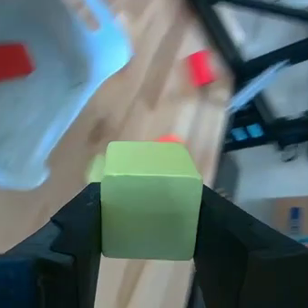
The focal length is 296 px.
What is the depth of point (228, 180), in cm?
241.9
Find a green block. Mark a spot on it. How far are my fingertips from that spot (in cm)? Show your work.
Where the fingertips would meet: at (145, 198), depth ≈ 11.0 cm
Green block: at (151, 197), depth ≈ 8.6 cm
Forward = object depth − fingertip depth = 8.6 − 11.0 = -2.4 cm
Right of the fingertips ≈ 0.0 cm
Down from the fingertips ≈ -0.4 cm
Distance = √(forward² + right² + down²) = √((-2.4)² + 0.0² + (-0.4)²) = 2.4 cm
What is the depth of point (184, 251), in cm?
9.2
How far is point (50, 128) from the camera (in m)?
0.31
